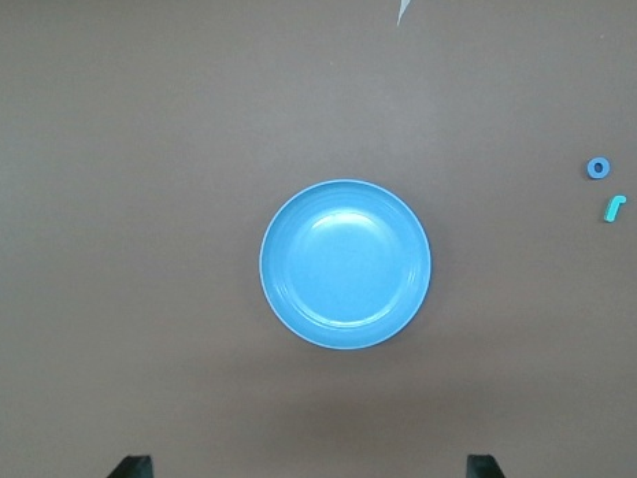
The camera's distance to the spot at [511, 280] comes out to 61.7 centimetres.
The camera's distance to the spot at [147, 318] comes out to 65.8 centimetres.
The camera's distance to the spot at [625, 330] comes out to 60.8 centimetres.
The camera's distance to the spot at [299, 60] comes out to 62.8 centimetres.
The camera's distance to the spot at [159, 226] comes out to 65.1 centimetres.
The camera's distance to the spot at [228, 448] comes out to 65.6 centimetres.
